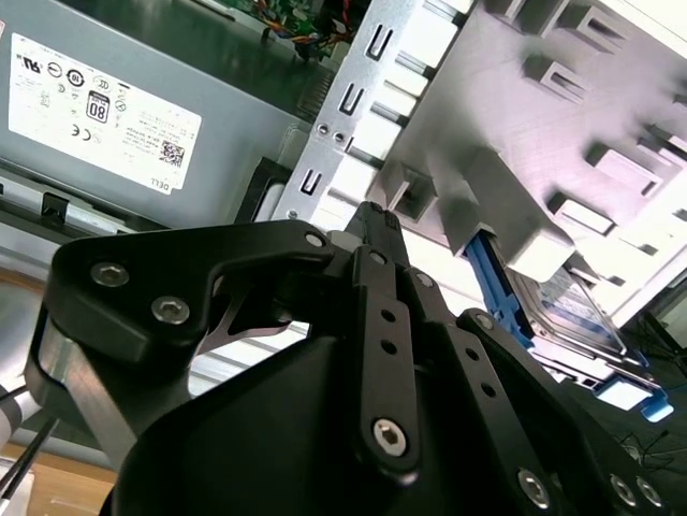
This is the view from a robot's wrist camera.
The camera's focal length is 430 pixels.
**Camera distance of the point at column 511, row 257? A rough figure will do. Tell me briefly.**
Maybe 23 centimetres.

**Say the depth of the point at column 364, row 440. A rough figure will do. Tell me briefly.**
The point at column 364, row 440 sits about 6 centimetres away.

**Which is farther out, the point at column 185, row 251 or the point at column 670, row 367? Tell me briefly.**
The more distant is the point at column 670, row 367.

